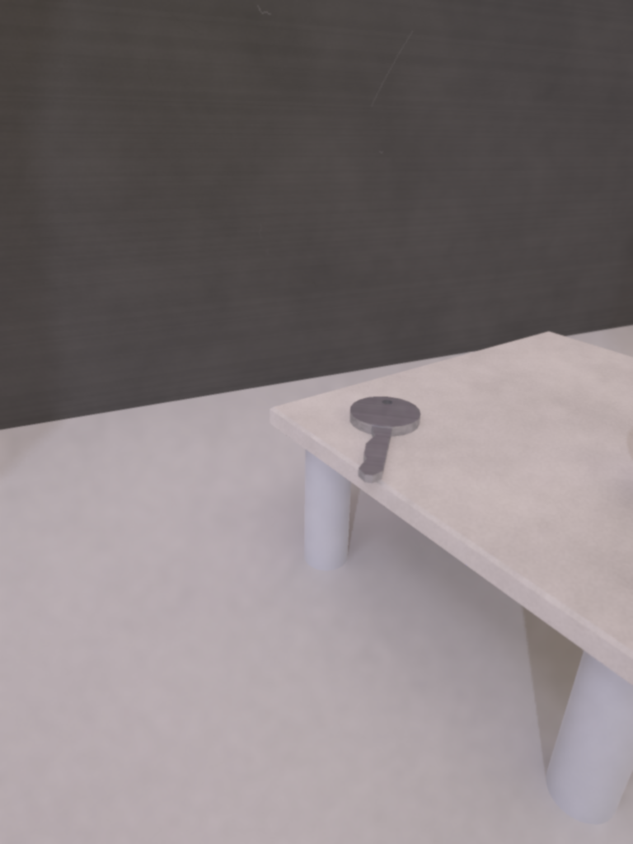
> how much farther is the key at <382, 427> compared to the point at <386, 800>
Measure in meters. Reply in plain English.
Close to 0.040 meters.
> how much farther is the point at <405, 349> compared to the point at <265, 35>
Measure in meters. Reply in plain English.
Close to 0.130 meters.
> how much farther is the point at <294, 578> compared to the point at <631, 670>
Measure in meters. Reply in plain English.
Close to 0.117 meters.
